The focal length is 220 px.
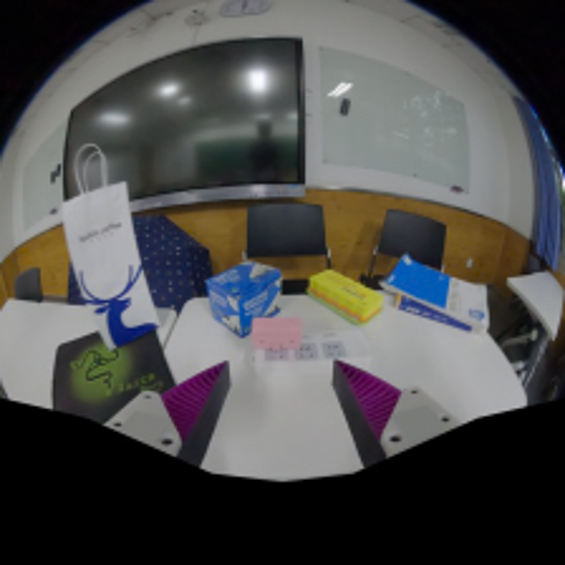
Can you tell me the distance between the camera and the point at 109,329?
29.7 centimetres

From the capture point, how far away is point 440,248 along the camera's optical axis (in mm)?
1087

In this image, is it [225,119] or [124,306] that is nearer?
[124,306]

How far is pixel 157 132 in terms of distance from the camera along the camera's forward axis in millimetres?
921

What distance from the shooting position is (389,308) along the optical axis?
455 millimetres

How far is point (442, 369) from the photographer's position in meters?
0.287

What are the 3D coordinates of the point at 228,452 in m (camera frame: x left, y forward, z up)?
(0.064, 0.194, -0.201)

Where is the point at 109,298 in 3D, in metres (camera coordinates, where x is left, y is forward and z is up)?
(0.297, 0.290, -0.030)

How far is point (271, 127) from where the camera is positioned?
1014mm

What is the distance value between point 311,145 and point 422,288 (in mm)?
1145

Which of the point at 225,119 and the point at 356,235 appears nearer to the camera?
the point at 225,119

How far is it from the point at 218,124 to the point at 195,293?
946mm

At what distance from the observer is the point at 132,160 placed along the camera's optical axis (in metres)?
0.980

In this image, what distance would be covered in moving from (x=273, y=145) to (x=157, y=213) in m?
0.893

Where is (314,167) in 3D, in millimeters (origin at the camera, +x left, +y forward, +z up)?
(-200, 1277, 732)

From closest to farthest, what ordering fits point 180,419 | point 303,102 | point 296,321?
point 180,419 → point 296,321 → point 303,102

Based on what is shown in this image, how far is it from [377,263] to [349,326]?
1.409 m

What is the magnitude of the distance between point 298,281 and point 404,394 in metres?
1.162

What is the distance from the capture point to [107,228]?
26.1 centimetres

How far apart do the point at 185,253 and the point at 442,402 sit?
1160mm

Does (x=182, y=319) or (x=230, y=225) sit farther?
(x=230, y=225)

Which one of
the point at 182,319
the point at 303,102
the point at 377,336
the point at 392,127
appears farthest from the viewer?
the point at 392,127

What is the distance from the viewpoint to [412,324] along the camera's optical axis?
1.322 ft
